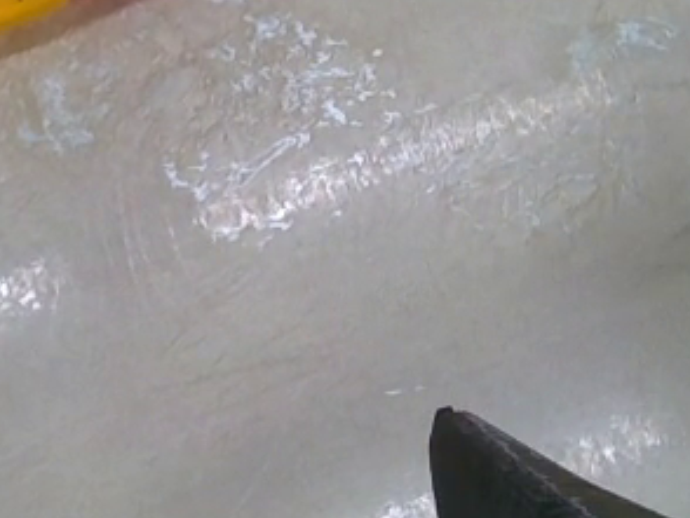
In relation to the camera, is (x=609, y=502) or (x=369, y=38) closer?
(x=609, y=502)

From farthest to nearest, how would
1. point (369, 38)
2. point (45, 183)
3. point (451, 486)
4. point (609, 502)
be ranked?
point (369, 38) → point (45, 183) → point (451, 486) → point (609, 502)

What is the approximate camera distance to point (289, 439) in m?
0.334

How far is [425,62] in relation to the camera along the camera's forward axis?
1.158ft

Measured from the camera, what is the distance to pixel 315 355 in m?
0.338

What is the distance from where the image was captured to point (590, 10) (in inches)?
14.42

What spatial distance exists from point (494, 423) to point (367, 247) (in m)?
0.080

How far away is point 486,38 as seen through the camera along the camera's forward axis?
0.358m

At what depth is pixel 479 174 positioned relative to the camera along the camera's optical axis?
13.93 inches

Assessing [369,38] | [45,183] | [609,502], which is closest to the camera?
[609,502]

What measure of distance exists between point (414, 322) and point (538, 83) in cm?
10.3

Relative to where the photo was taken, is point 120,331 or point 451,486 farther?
point 120,331

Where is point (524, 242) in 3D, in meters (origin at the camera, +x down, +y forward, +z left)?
(-0.006, 0.355, -0.066)

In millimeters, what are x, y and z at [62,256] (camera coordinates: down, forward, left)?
(-1, 323, 103)

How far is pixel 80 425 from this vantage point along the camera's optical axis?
0.320 meters

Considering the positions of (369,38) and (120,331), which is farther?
(369,38)

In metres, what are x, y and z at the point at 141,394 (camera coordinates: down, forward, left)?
(0.049, 0.325, 0.074)

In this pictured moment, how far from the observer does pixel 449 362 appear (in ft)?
1.138

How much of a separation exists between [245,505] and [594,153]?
7.32 inches

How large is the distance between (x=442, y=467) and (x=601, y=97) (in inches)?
9.98

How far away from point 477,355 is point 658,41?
14.0cm

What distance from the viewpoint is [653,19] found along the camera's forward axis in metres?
0.371

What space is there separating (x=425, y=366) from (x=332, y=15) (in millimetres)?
136
